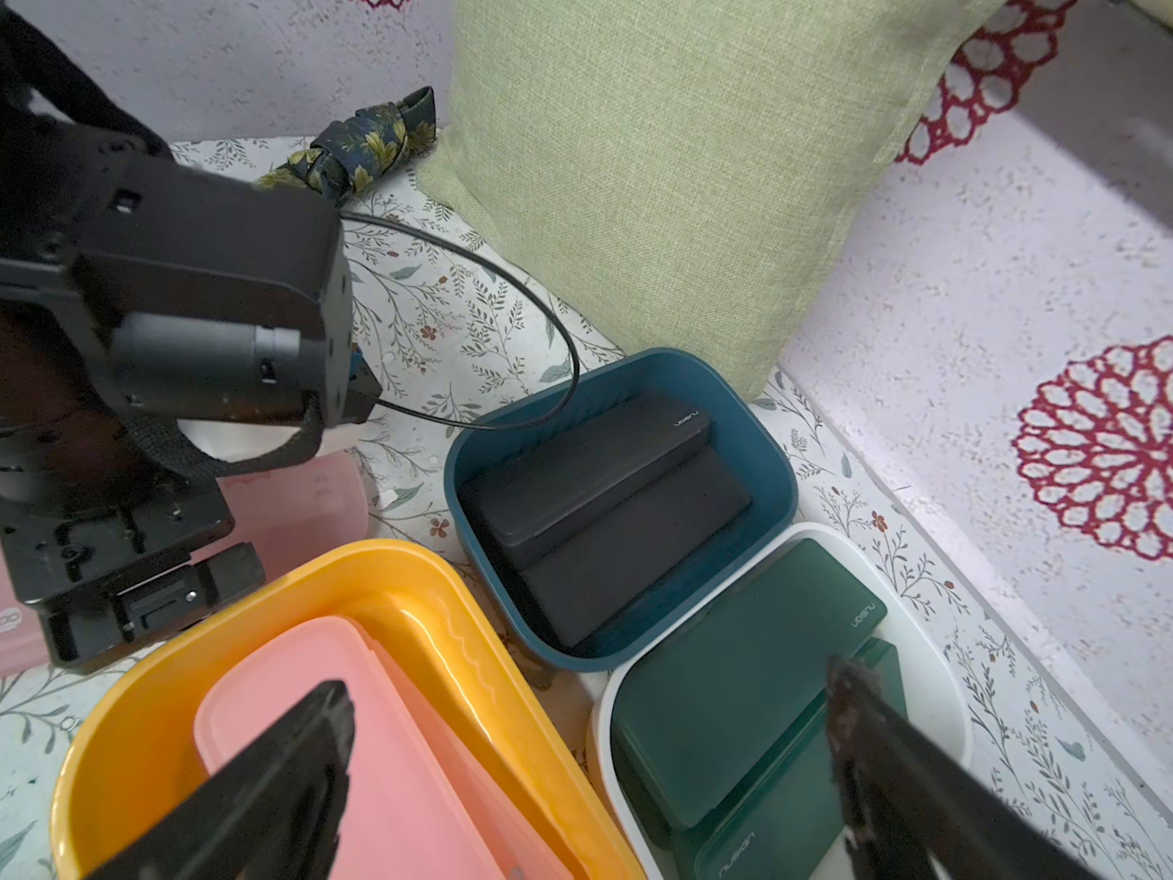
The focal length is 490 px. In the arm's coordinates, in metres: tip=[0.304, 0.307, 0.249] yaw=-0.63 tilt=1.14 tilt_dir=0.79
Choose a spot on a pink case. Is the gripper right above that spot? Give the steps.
Pink case: pixel (407, 832)
Where the gripper would land: (479, 783)
Gap right in the image ≈ -0.029 m
Gap up in the image ≈ -0.018 m
Image right, in the arm's axes = (cos(yaw), sin(yaw)) = (cos(-0.63), sin(-0.63)) = (0.808, -0.589)
Image up, in the arm's axes = (-sin(yaw), cos(yaw)) = (0.589, 0.808)
Move = gap right * image right + gap up * image up = -0.029 * (0.808, -0.589) + (-0.018) * (0.589, 0.808) = (-0.034, 0.003) m
New position = tip + move = (0.304, 0.307) + (-0.034, 0.003) = (0.270, 0.310) m
Distance to move = sqrt((-0.034)^2 + 0.003^2) = 0.034 m
Lined up (within 0.02 m)? 0.034 >= 0.02, so no
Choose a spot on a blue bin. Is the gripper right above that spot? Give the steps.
Blue bin: pixel (666, 371)
Where the gripper would land: (479, 783)
Gap right in the image ≈ 0.120 m
Gap up in the image ≈ 0.280 m
Image right, in the arm's axes = (cos(yaw), sin(yaw)) = (cos(-0.63), sin(-0.63)) = (0.808, -0.589)
Image up, in the arm's axes = (-sin(yaw), cos(yaw)) = (0.589, 0.808)
Move = gap right * image right + gap up * image up = 0.120 * (0.808, -0.589) + 0.280 * (0.589, 0.808) = (0.262, 0.156) m
New position = tip + move = (0.304, 0.307) + (0.262, 0.156) = (0.566, 0.463) m
Distance to move = sqrt(0.262^2 + 0.156^2) = 0.305 m
Lined up (within 0.02 m)? 0.305 >= 0.02, so no
